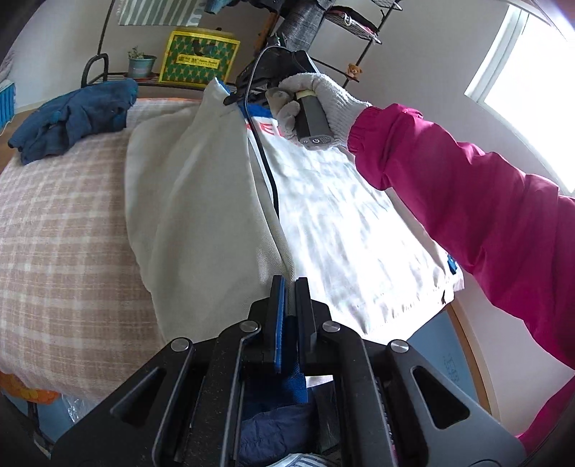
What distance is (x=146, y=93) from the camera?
726 mm

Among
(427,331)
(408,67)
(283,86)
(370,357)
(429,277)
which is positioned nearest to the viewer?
(370,357)

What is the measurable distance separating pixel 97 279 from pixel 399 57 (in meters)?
1.96

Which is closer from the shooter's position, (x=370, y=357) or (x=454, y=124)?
(x=370, y=357)

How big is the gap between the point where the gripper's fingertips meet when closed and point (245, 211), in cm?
5.8

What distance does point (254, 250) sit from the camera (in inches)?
5.27

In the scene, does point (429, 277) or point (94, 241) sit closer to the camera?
point (94, 241)

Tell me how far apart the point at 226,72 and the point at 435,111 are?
48.77 inches

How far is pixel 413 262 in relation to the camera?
37.3 cm

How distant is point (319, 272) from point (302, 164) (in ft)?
0.82

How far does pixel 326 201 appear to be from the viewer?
14.53 inches

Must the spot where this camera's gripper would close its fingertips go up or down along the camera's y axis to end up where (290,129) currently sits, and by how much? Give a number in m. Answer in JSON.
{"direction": "up", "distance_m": 0.148}

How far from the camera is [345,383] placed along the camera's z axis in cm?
5.1

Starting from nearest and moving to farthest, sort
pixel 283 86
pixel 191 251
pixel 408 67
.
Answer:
pixel 191 251
pixel 283 86
pixel 408 67

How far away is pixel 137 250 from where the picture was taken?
19.5 cm

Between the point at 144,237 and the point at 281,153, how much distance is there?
304 mm

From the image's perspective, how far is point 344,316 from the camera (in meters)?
0.23

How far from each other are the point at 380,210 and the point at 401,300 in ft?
0.72

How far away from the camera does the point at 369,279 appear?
0.947ft

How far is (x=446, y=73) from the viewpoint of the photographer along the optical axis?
0.87 m

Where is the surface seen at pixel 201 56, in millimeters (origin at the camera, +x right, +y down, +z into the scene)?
(-390, -801, 740)

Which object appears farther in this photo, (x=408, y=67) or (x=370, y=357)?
(x=408, y=67)

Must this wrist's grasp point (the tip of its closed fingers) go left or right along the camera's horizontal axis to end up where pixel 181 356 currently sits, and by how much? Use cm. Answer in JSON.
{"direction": "left", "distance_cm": 3.4}

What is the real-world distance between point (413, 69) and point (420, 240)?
143.5 centimetres

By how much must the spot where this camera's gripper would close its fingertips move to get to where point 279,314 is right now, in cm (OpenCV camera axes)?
(-0.3, 0.0, -4.2)

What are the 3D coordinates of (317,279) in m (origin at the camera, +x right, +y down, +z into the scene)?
(0.035, 0.056, 0.247)

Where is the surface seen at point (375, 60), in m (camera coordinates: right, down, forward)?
(0.726, -1.386, 1.325)
